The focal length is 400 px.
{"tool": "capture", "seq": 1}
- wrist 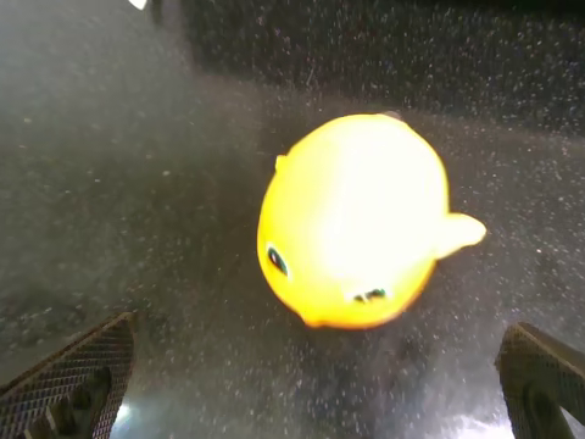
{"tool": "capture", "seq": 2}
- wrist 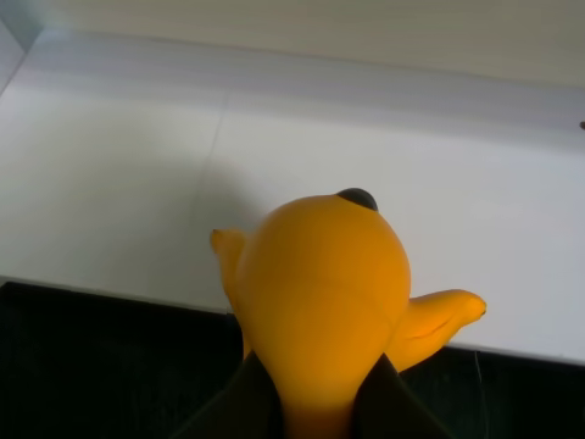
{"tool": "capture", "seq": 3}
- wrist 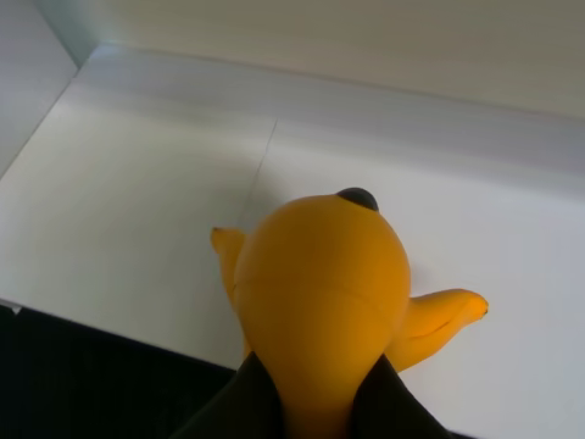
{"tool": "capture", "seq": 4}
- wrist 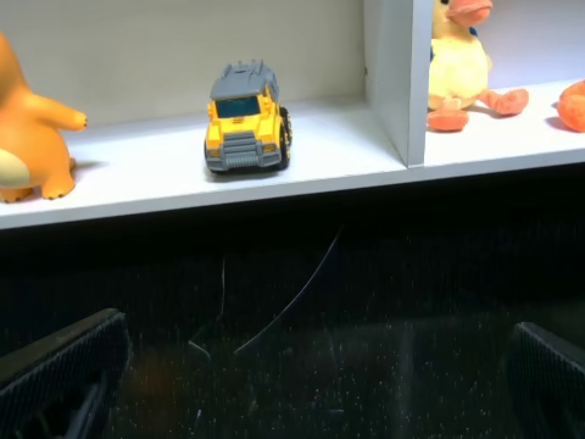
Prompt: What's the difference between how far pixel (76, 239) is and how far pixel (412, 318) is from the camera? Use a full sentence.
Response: The additional distance from the camera to pixel (76, 239), beyond pixel (412, 318), is 6 inches.

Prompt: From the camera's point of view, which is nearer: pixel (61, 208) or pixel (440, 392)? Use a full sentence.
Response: Of pixel (61, 208) and pixel (440, 392), the camera is closer to pixel (440, 392).

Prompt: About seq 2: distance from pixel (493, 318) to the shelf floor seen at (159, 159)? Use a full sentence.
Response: Between pixel (493, 318) and the shelf floor seen at (159, 159), the distance is 9 inches.

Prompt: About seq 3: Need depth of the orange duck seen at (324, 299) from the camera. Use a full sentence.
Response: The photo places the orange duck seen at (324, 299) at a depth of 3 inches.

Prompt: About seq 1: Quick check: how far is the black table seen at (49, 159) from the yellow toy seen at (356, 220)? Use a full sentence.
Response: The distance from the black table seen at (49, 159) to the yellow toy seen at (356, 220) is 11 inches.

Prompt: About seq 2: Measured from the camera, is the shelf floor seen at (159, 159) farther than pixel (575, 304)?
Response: Yes.

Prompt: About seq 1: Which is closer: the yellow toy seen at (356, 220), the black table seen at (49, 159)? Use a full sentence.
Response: The nearer to the camera, of the yellow toy seen at (356, 220) and the black table seen at (49, 159), is the yellow toy.

